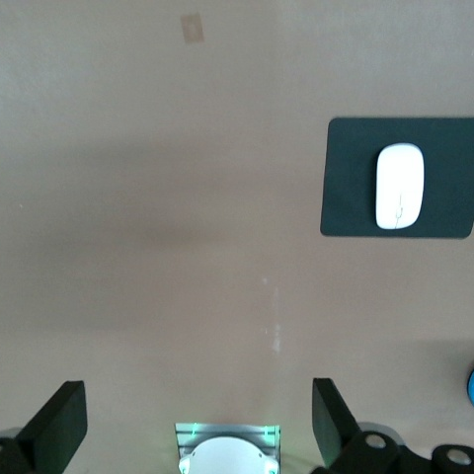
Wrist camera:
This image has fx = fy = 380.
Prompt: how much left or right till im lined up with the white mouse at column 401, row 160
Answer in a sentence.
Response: The left/right displacement of the white mouse at column 401, row 160 relative to the tool tip is 23.1 centimeters to the right.

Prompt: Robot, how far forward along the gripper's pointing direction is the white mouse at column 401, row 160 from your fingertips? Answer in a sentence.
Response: Counting only the direction the gripper points, the white mouse at column 401, row 160 is ahead of the jaw tips by 32.8 centimeters.

